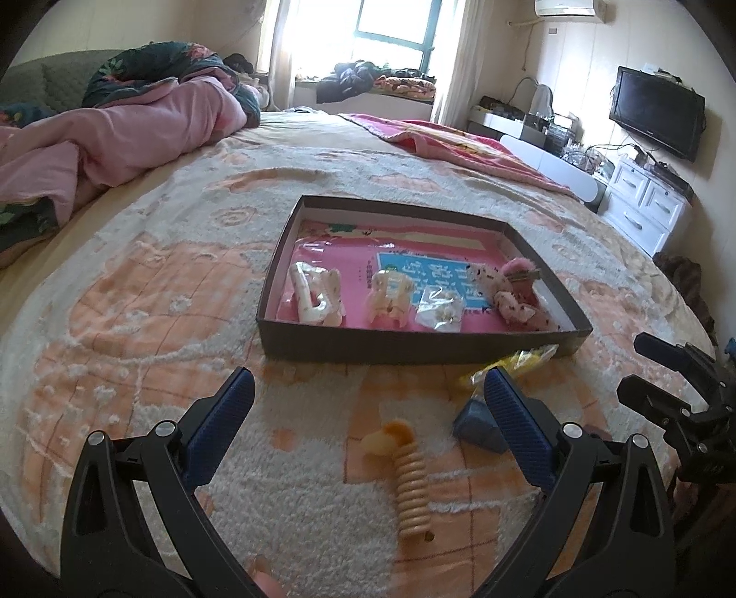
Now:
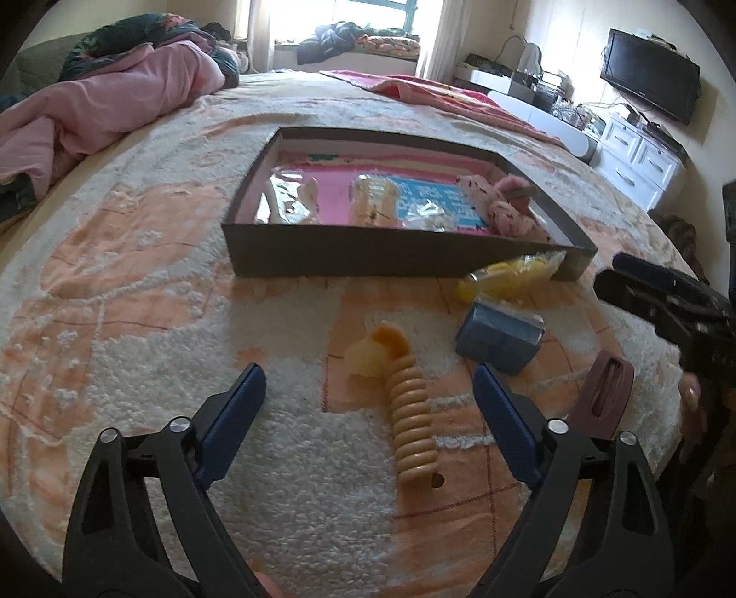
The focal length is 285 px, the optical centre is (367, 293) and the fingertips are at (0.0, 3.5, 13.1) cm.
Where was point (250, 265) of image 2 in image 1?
[281, 352]
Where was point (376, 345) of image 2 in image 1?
[387, 437]
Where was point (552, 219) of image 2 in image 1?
[554, 295]
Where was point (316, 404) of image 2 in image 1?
[338, 478]
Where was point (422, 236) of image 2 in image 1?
[431, 337]
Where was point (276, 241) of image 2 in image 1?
[303, 336]
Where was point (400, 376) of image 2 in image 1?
[405, 460]
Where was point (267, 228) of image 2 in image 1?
[297, 327]
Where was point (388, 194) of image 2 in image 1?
[403, 290]
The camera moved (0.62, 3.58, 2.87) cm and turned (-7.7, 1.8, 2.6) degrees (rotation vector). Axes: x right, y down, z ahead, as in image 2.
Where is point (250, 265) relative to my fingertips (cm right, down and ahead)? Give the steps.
Same point in image 1: (281, 352)
Lens distortion: too large to triangulate
Depth by eye ≈ 16.5 cm
Right of the camera ≈ -7.2 cm
Down from the camera ≈ -1.7 cm
From the fingertips = (right, down, depth) − fingertips = (-7.2, -1.7, 16.5) − (0.0, 3.5, 13.1) = (-7.2, -5.2, 3.4) cm
Would closing now pinch that exact spot? no
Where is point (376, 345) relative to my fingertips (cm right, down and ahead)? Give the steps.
Same point in image 1: (387, 437)
Lens distortion: too large to triangulate
Depth by eye ≈ 12.6 cm
Right of the camera = (x − centre x) × depth ÷ focal length = (376 − 367) × 12.6 ÷ 285 = 0.4 cm
Down from the camera = (y − centre y) × depth ÷ focal length = (345 − 293) × 12.6 ÷ 285 = 2.3 cm
From the fingertips = (right, down, depth) − fingertips = (0.4, 2.3, 12.6) − (0.0, 3.5, 13.1) = (0.4, -1.2, -0.5) cm
Would closing now pinch that exact spot? maybe
